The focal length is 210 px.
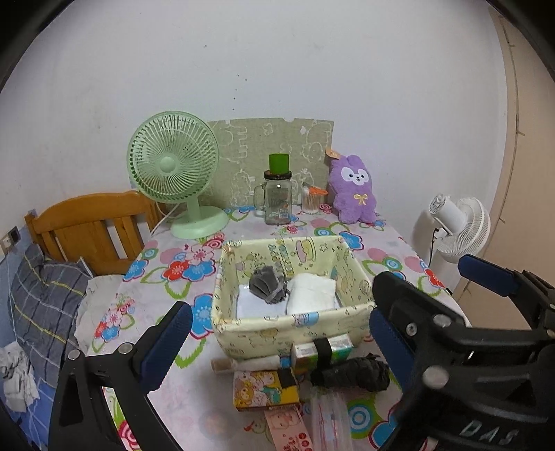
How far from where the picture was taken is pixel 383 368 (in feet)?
0.712

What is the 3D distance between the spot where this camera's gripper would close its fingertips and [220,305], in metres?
0.128

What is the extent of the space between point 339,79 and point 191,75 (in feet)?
1.460

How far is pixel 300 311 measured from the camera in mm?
291

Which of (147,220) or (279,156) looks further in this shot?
(147,220)

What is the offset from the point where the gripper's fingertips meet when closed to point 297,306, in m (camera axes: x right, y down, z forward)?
(0.026, 0.057, 0.169)

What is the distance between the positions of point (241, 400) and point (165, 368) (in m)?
0.172

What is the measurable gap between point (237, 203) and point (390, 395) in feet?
2.160

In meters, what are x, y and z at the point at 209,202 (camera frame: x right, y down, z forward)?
(-0.235, -0.132, 0.677)

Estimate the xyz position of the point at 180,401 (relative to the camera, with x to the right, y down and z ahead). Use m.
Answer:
(-0.129, 0.207, 0.198)

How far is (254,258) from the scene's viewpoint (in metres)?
0.343

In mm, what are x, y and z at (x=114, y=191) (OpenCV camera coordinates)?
(-597, -184, 587)

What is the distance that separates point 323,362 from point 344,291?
12.2cm

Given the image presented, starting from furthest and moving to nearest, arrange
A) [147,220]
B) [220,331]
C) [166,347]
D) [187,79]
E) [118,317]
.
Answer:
[147,220]
[187,79]
[118,317]
[220,331]
[166,347]

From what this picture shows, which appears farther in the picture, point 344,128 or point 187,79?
point 344,128

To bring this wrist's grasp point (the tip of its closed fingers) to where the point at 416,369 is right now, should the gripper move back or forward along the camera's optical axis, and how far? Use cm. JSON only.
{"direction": "back", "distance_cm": 8.8}

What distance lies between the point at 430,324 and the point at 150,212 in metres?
0.748

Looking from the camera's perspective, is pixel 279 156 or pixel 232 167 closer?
pixel 279 156

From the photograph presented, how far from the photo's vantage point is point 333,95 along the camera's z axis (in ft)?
1.725

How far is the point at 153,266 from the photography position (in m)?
0.430

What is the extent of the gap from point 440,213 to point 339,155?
0.429m

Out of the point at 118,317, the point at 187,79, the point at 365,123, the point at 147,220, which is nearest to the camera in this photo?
the point at 118,317

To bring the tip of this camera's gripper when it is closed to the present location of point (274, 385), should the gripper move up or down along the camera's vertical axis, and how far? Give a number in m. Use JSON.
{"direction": "down", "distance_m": 0.132}

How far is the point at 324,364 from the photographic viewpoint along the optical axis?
23.5 centimetres

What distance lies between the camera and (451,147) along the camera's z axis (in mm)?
629

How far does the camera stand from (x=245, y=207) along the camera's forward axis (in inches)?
26.77

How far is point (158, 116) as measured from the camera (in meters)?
0.325
